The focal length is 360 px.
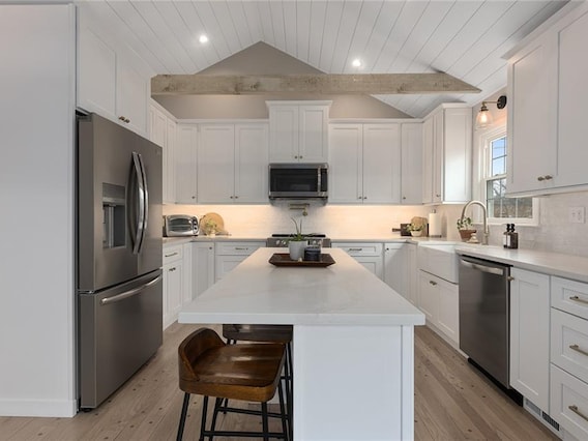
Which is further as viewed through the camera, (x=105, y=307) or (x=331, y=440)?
(x=105, y=307)

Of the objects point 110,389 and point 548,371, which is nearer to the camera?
point 548,371

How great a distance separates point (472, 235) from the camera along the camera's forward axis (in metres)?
3.69

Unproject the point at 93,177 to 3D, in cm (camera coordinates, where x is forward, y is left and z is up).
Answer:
(215, 119, 25)

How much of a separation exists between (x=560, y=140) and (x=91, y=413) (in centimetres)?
330

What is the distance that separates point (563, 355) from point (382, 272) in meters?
2.64

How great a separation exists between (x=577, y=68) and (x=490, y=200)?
1.92 metres

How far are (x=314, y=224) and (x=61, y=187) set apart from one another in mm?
3422

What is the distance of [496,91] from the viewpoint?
11.9 feet

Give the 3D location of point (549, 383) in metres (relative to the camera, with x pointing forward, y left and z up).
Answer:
(1.91, -1.36, -0.87)

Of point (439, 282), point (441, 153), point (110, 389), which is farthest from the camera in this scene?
point (441, 153)

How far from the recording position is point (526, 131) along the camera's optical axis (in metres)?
2.55

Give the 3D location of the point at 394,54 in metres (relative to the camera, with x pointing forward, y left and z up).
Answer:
(3.76, -1.06, 1.73)

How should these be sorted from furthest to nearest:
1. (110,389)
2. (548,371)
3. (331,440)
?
(110,389) → (548,371) → (331,440)

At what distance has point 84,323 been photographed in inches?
84.7

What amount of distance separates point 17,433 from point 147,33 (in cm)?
330

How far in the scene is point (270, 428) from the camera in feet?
6.65

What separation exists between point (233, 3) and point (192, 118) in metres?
1.71

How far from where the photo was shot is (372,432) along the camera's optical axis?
44.1 inches

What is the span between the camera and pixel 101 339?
2213 millimetres

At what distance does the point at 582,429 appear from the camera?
167 centimetres

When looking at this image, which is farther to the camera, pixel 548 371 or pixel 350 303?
pixel 548 371

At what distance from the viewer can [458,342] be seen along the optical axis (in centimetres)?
305
